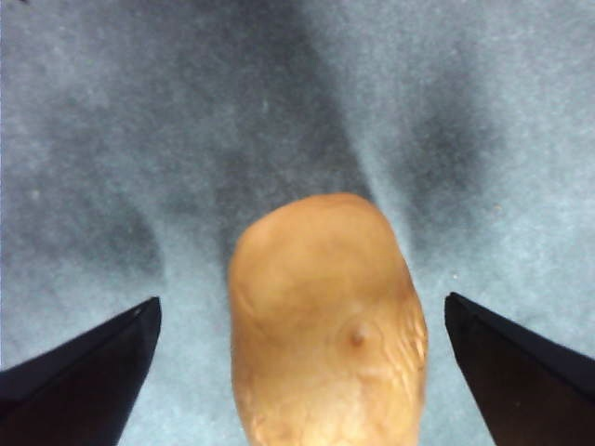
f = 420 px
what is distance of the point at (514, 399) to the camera I'd estimate 98 millimeters.
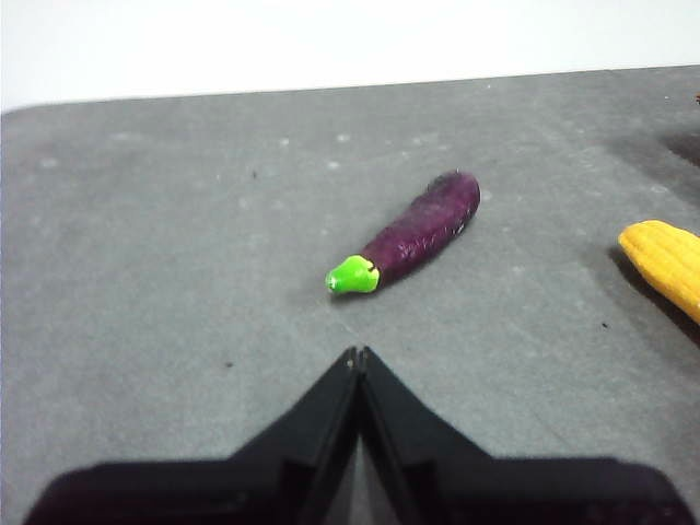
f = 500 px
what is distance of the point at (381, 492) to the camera I'd estimate 99 millimeters.
